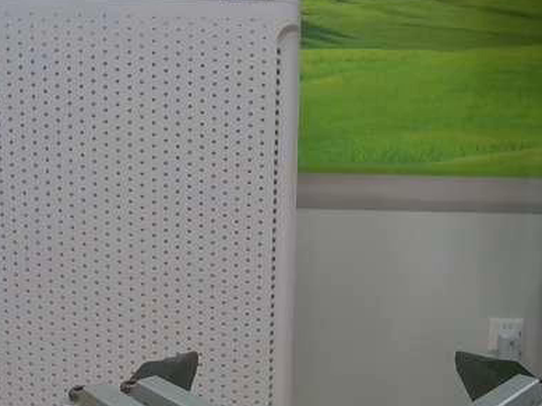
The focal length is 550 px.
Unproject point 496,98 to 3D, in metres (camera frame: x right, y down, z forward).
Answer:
(0.520, -0.241, 1.254)

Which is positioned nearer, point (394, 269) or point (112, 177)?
point (112, 177)

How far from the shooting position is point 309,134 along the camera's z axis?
1.268m

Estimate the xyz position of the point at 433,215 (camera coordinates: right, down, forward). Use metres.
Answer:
(0.385, 0.030, 1.286)

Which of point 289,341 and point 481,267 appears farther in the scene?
point 481,267

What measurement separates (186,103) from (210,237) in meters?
0.191

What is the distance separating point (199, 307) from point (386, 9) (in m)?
0.834

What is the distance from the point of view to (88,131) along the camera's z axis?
793 mm

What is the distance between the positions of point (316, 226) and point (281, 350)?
1.748 ft

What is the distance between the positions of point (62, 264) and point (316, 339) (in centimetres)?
71.1

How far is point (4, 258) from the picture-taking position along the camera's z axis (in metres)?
0.814

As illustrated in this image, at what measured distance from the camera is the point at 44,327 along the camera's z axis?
2.681 ft

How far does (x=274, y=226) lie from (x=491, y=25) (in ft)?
2.628

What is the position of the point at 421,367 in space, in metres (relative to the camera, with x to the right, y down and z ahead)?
(0.370, 0.407, 1.317)

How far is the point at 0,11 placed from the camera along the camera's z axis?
789 mm

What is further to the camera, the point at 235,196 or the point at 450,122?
the point at 450,122

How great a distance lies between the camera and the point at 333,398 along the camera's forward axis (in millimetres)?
1338

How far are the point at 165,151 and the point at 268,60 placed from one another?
192 millimetres

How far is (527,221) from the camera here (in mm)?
1270

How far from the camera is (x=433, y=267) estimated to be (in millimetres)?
1295

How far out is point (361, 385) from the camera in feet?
4.372
